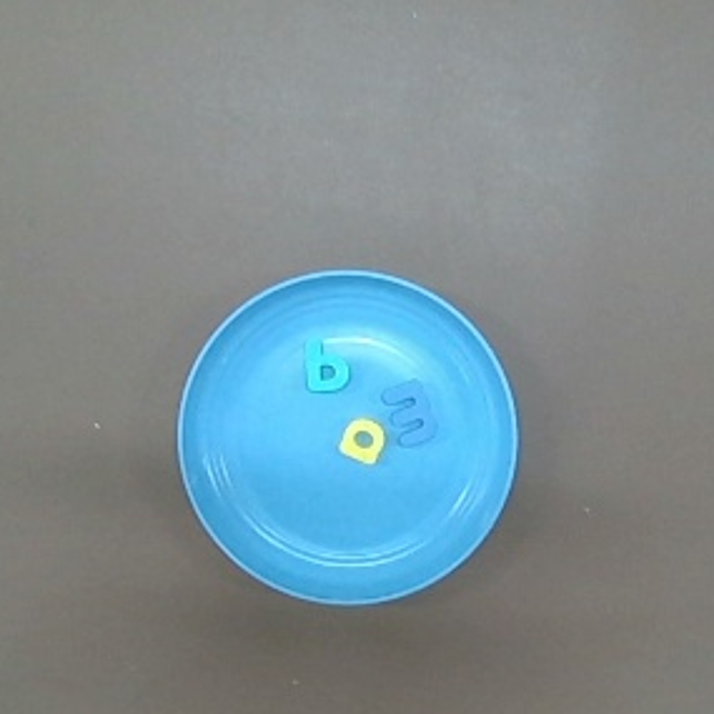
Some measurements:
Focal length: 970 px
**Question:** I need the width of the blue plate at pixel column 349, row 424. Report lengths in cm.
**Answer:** 19.7 cm

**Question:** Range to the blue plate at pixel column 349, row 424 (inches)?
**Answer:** 22.8 in

